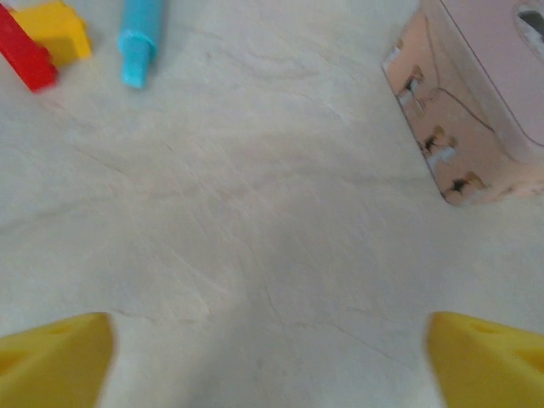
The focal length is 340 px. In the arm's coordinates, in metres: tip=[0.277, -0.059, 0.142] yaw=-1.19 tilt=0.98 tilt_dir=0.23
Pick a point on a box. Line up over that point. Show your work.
Box: at (463, 68)
Spot straight below the gripper: (222, 362)
Offset right in the image ≈ 0.163 m
Offset up in the image ≈ 0.199 m
Image right, in the arm's axes = (cos(yaw), sin(yaw)) = (cos(-1.19), sin(-1.19)) = (0.372, -0.928)
Image up, in the arm's axes = (-sin(yaw), cos(yaw)) = (0.928, 0.372)
Move = offset right × image right + offset up × image up = 0.163 × (0.372, -0.928) + 0.199 × (0.928, 0.372) = (0.245, -0.077) m
Goal = tip + move = (0.277, -0.059) + (0.245, -0.077) = (0.522, -0.136) m
Distance to move = √(0.245² + (-0.077)²) = 0.257 m
Lined up to begin with (within 0.02 m)? 0.257 ≥ 0.02, so no
